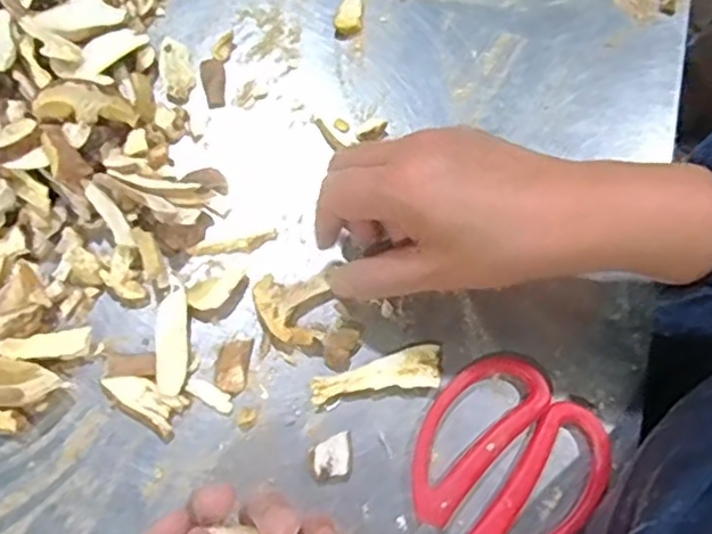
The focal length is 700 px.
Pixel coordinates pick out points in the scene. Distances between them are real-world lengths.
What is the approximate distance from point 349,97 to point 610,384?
23.0 cm

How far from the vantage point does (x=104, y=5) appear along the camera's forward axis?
0.45m

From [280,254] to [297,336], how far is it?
5.2 cm

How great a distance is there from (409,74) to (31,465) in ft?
1.04

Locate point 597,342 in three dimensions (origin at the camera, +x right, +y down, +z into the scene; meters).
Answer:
(0.136, 0.042, 0.395)

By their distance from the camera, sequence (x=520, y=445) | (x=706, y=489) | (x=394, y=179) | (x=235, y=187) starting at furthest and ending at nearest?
(x=235, y=187), (x=520, y=445), (x=394, y=179), (x=706, y=489)

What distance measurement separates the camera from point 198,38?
45.4cm

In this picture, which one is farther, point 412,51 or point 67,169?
point 412,51

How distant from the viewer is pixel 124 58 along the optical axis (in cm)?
43.5

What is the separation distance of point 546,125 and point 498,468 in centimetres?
21.3

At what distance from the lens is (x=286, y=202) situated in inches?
16.26

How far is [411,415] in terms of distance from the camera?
1.218ft

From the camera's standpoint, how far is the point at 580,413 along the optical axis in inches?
14.51

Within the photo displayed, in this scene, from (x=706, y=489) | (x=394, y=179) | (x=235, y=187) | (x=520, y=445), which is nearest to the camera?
(x=706, y=489)

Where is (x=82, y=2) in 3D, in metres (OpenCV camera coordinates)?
(-0.172, -0.166, 0.440)

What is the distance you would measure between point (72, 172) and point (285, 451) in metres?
0.19

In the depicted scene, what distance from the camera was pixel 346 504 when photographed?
0.35 metres

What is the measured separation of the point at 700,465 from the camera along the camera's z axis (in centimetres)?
27.0

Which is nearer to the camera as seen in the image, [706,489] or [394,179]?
[706,489]

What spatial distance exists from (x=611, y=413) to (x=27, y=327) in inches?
12.33

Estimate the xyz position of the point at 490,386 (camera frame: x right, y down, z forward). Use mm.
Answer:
(73, 65, 377)

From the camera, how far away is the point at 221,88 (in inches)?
17.28

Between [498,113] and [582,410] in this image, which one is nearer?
[582,410]
